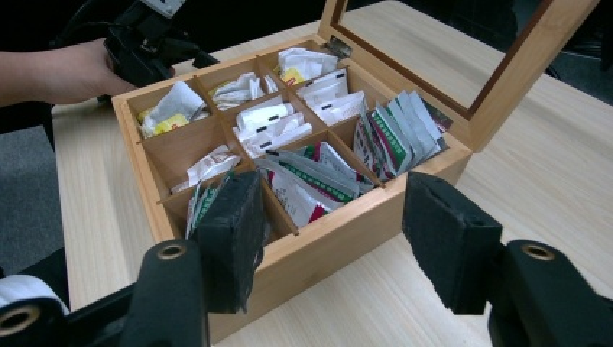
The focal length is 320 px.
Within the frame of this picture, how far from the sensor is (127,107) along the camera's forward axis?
0.285 metres

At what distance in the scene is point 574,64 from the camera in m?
1.577

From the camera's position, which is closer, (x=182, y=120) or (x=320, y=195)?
(x=320, y=195)

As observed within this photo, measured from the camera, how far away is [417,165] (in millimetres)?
230

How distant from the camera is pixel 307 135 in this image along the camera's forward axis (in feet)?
0.864

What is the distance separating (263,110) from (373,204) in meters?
0.142

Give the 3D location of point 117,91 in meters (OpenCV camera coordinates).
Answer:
(-0.213, -0.092, 0.354)

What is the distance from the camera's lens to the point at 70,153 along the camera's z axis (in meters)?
0.353

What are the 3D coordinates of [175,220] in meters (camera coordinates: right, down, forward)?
(-0.096, 0.035, 0.232)

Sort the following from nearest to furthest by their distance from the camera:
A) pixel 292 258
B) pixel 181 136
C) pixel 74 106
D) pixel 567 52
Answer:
pixel 292 258, pixel 181 136, pixel 74 106, pixel 567 52

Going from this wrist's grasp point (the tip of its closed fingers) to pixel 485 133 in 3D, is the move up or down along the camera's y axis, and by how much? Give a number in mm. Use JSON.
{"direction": "up", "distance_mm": 36}

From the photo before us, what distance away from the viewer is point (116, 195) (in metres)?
0.313

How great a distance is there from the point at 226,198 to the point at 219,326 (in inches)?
6.31

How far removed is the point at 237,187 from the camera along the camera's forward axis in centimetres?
8.9

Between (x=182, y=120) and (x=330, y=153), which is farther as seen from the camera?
(x=182, y=120)

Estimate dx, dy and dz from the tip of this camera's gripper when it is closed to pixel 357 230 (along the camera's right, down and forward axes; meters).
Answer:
(0.028, 0.034, 0.110)

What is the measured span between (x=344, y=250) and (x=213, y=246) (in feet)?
0.582

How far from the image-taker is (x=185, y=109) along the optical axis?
0.956 feet

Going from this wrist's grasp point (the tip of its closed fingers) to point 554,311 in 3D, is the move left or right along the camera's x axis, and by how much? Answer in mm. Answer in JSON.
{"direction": "right", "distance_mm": 32}

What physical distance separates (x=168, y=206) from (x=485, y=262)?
0.202 metres

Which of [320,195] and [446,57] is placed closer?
[320,195]

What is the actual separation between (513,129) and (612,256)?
0.518 ft

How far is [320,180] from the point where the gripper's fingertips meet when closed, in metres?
0.113

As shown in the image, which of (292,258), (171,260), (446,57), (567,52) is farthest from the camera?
(567,52)

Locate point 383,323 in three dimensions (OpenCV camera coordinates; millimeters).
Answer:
(57, 111, 231)

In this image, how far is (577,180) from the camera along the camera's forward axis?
0.311 metres

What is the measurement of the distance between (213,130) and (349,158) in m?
0.127
